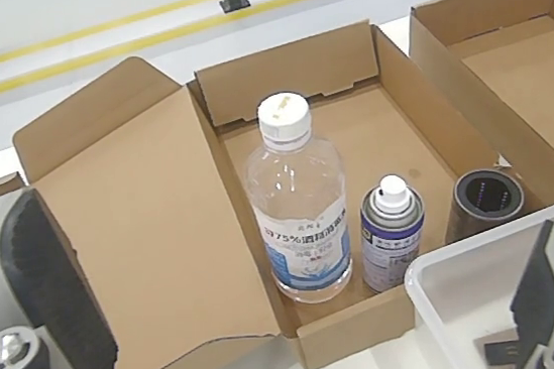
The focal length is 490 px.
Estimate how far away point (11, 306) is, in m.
0.090
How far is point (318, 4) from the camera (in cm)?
226.0
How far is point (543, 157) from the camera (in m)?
0.409
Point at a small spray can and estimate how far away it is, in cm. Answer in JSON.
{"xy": [392, 208], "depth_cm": 32.8}
